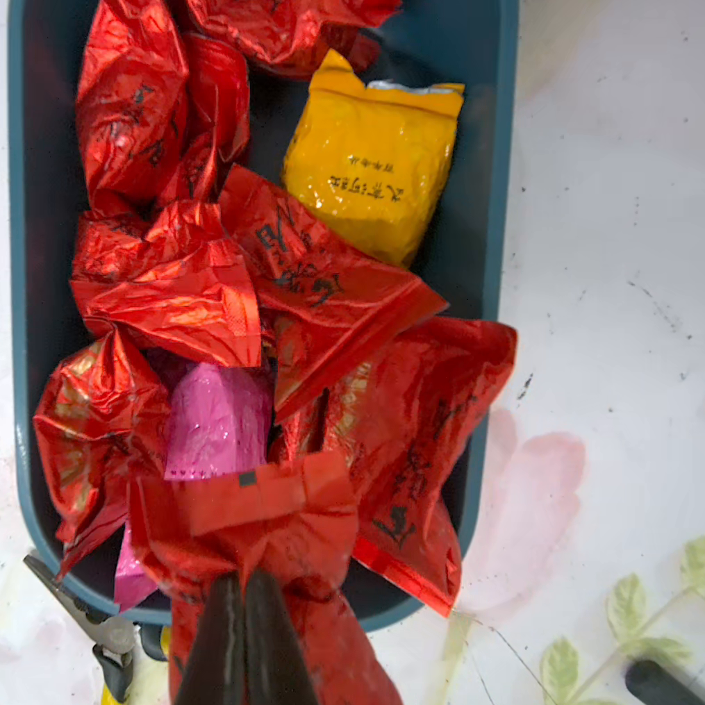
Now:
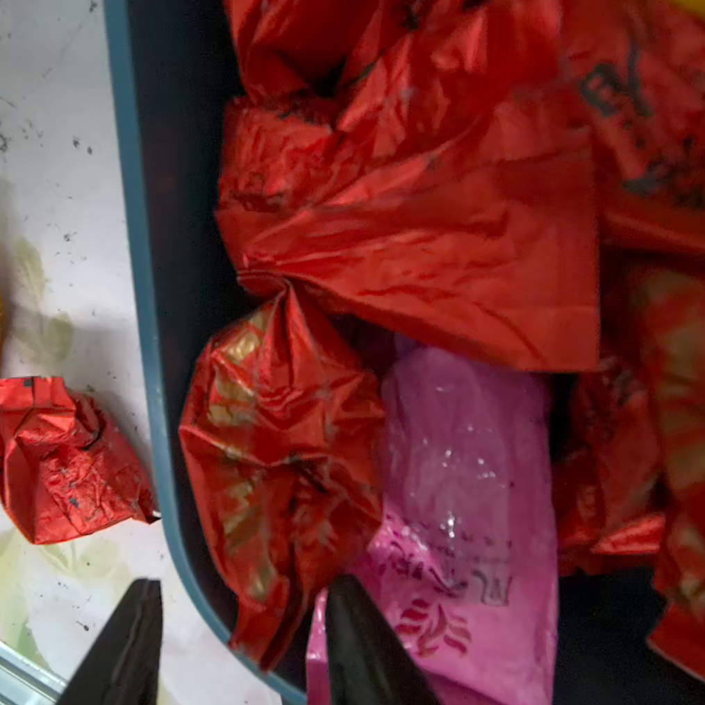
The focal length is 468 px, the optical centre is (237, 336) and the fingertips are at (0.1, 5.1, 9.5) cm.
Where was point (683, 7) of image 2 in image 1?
[302, 204]
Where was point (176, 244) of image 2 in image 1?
[42, 297]
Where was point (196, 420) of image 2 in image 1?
[46, 412]
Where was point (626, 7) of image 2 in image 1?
[278, 201]
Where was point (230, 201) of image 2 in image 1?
[80, 275]
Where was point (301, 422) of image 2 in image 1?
[118, 416]
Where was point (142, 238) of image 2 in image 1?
[20, 289]
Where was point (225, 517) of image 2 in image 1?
[62, 470]
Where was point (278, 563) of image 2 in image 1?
[93, 484]
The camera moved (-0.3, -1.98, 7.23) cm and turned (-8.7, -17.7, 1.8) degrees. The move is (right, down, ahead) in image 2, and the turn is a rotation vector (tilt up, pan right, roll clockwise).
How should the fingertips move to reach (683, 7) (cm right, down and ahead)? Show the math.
In image 1: (302, 204)
Lens distortion: small
With the camera's turn undone = (302, 204) rotated by (8.7, 17.7, -1.8) degrees = (465, 100)
Shift in x = 465 − 683 = -218 px
Pixels from centre = 465 − 237 = 228 px
Depth = (focal length × move right − pixels from centre × move ahead) / shift = (468 × (-0.3) − 228 × 7.23) / (-218) = (-140.4 − 1648.44) / (-218) = -1788.84 / (-218) = 8.2 cm
Right of the camera ≈ 7.9 cm
Down from the camera ≈ -5.4 cm
From the fingertips = (right, down, depth) − fingertips = (7.9, -5.4, 8.2) − (0.1, 5.1, 9.5) = (7.8, -10.5, -1.3) cm
If I closed now, would that point be between the fingertips? no
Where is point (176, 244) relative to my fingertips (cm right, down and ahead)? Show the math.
In image 1: (42, 297)
Lens distortion: small
With the camera's turn undone = (42, 297) rotated by (8.7, 17.7, -1.8) degrees = (192, 233)
Shift in x = 192 − 176 = 16 px
Pixels from centre = 192 − 237 = -45 px
Depth = (focal length × move right − pixels from centre × move ahead) / shift = (468 × (-0.3) − (-45) × 7.23) / 16 = (-140.4 − (-325.35)) / 16 = 184.95 / 16 = 11.6 cm
Right of the camera ≈ -1.5 cm
Down from the camera ≈ -2.1 cm
From the fingertips = (right, down, depth) − fingertips = (-1.5, -2.1, 11.6) − (0.1, 5.1, 9.5) = (-1.6, -7.2, 2.1) cm
If I closed now, would that point be between the fingertips? no
